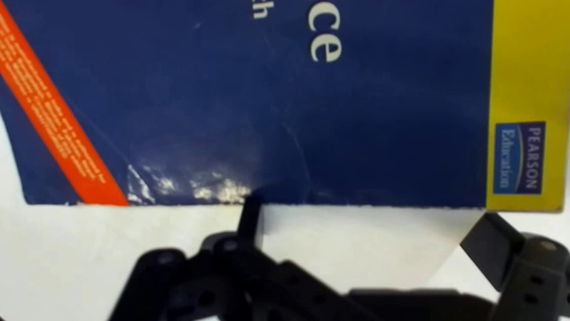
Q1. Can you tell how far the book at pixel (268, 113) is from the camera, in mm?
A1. Around 146 mm.

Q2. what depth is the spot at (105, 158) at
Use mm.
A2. Depth: 174 mm.

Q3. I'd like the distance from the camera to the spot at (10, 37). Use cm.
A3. Approximately 16.8 cm.

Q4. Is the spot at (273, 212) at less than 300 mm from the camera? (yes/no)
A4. Yes

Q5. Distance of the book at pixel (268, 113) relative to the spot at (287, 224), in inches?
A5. Around 2.3 in, point to point.

